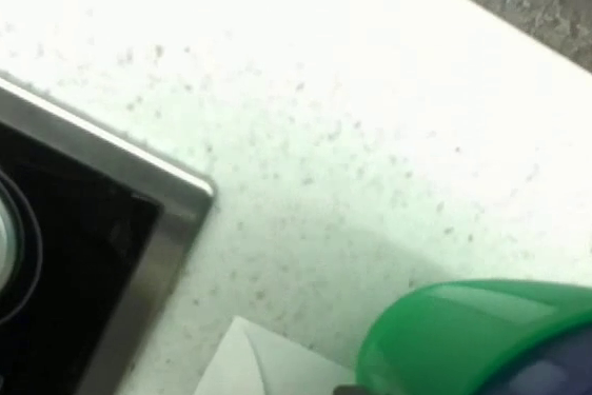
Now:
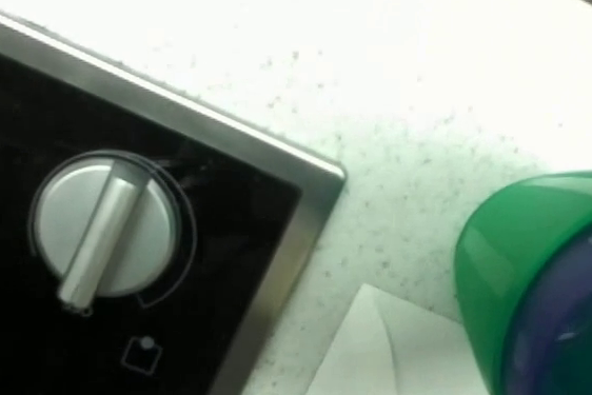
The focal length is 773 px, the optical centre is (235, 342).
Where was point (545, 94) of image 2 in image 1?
[441, 115]
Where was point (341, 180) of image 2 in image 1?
[210, 197]
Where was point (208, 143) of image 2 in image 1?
[55, 146]
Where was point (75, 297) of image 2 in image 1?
out of view
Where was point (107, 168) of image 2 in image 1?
out of view
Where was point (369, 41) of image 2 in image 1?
[243, 41]
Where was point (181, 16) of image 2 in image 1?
out of view
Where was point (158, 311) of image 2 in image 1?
out of view
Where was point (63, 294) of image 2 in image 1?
out of view
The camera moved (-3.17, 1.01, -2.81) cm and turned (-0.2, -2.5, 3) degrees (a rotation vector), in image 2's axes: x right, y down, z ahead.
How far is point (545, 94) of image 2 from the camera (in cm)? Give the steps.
Match in image 1: (441, 115)
Lens distortion: small
Corrected for the turn = (441, 115) rotated by (0.2, 2.5, -3) degrees = (465, 98)
Parallax in x = 465 − 545 = -80 px
Pixels from centre = 465 − 235 = 230 px
Depth = (focal length × move right − pixels from centre × move ahead) ÷ parallax = (773 × (-3.17) − 230 × (-2.81)) ÷ (-80) = (-2450.41 − (-646.3)) ÷ (-80) = -1804.11 ÷ (-80) = 22.6 cm
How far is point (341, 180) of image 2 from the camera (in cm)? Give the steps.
Match in image 1: (210, 197)
Lens distortion: small
Corrected for the turn = (210, 197) rotated by (0.2, 2.5, -3) degrees = (236, 195)
Parallax in x = 236 − 341 = -105 px
Pixels from centre = 236 − 235 = 1 px
Depth = (focal length × move right − pixels from centre × move ahead) ÷ parallax = (773 × (-3.17) − 1 × (-2.81)) ÷ (-105) = (-2450.41 − (-2.81)) ÷ (-105) = -2447.6 ÷ (-105) = 23.3 cm
